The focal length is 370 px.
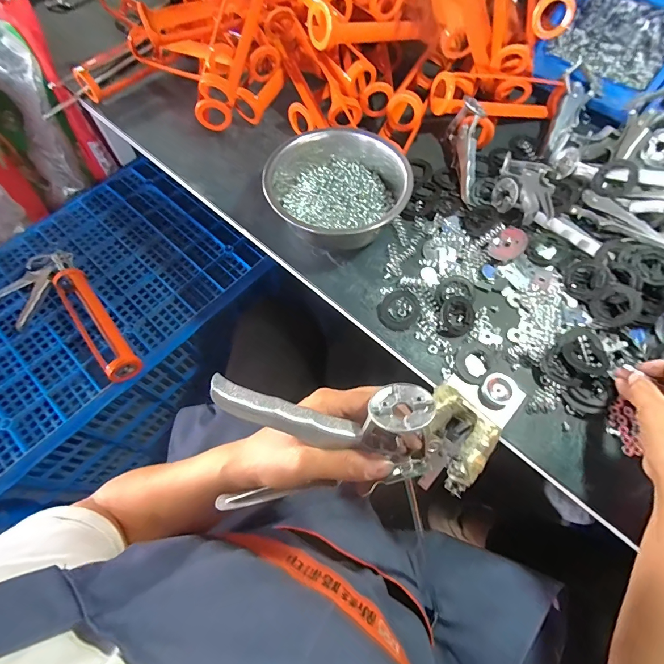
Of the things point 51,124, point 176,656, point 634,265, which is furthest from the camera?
point 51,124

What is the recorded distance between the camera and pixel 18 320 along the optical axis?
69.0 cm

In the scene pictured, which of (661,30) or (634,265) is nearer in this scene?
(634,265)

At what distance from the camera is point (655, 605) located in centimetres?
28.0

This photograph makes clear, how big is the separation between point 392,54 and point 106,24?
78.3 cm

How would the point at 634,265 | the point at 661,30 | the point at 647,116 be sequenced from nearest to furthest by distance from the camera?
the point at 634,265 < the point at 647,116 < the point at 661,30

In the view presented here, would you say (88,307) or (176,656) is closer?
(176,656)

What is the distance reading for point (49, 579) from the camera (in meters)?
0.191

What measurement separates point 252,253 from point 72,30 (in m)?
0.707

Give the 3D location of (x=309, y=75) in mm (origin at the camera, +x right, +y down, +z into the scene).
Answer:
(-39, -436, 623)

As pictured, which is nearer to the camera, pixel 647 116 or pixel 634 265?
pixel 634 265

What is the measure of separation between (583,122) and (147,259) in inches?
32.72

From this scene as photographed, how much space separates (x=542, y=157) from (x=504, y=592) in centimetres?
60.3

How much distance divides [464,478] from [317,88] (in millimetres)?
634

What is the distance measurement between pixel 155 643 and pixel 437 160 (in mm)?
642

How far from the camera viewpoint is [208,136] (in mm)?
613

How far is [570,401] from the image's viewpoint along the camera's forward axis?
1.333 feet

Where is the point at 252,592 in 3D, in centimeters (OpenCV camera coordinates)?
(-5.6, 18.3, 25.7)

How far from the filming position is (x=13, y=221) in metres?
0.781

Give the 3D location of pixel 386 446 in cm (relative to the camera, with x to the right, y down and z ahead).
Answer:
(4.0, 8.5, 27.1)

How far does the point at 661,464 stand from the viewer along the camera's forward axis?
0.304 m

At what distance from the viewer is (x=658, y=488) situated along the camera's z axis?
1.002 feet

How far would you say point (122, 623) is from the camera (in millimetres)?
202
